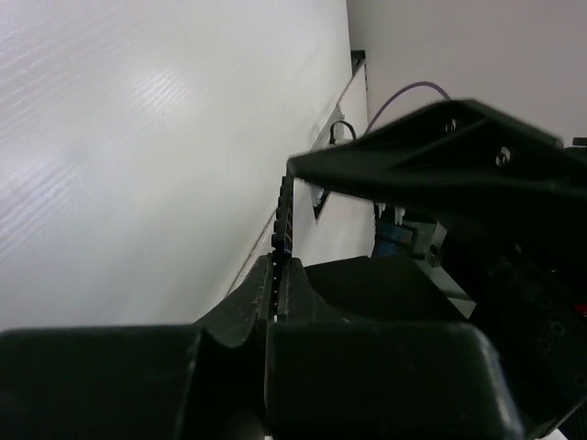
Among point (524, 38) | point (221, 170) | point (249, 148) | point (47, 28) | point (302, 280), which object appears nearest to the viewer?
point (302, 280)

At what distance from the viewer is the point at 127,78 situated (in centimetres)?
25.0

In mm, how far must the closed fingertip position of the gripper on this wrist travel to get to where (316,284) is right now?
44

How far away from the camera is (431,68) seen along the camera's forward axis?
0.775 meters

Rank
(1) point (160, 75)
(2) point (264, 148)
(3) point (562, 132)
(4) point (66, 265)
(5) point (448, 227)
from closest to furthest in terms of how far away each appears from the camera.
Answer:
(5) point (448, 227)
(4) point (66, 265)
(1) point (160, 75)
(2) point (264, 148)
(3) point (562, 132)

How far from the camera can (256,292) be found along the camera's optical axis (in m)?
0.102

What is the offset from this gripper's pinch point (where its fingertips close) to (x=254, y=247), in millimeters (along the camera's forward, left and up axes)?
(301, 46, -16)

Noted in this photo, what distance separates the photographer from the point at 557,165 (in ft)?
0.380

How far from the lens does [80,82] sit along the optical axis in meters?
0.219

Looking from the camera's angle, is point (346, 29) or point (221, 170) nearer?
point (221, 170)

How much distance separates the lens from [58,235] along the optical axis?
0.713 ft

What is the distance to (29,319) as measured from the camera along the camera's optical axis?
0.681 feet

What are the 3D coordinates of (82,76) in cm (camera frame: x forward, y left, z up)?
(22.0, 13.3, 8.9)

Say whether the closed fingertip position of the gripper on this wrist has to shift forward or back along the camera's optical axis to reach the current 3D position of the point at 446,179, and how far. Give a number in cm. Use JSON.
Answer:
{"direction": "back", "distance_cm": 2.6}

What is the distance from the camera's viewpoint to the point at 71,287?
0.752ft

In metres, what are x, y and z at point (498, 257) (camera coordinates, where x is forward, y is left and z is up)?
(0.148, -0.084, -0.015)

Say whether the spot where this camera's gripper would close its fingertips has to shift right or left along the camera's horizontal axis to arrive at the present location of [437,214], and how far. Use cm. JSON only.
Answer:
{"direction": "right", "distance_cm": 5.6}

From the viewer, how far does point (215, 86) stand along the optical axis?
0.344 meters

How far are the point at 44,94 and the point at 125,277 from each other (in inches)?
5.24

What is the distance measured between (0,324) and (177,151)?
0.563 ft

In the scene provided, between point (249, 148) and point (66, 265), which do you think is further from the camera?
point (249, 148)

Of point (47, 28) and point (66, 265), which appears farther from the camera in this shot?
point (66, 265)

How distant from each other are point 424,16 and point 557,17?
0.751 ft

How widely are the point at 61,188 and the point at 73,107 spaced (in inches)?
1.96

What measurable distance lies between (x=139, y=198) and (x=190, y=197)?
5.9 cm

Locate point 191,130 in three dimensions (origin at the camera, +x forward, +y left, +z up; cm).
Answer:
(31.8, 9.4, 8.0)

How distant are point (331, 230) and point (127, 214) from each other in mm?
518
